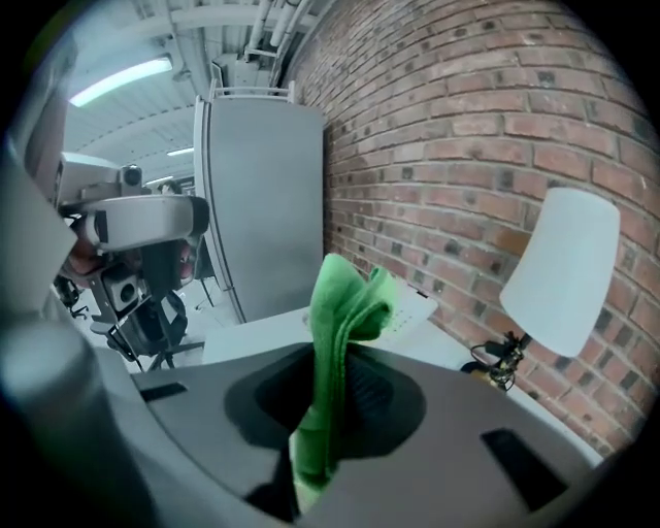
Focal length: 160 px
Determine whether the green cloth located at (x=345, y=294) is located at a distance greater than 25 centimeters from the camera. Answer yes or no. no
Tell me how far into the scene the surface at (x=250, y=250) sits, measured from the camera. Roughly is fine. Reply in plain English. The surface at (x=250, y=250) has a depth from the camera of 66 centimeters.
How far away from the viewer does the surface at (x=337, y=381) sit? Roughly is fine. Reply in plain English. Looking through the camera, the surface at (x=337, y=381) is about 9 centimeters away.
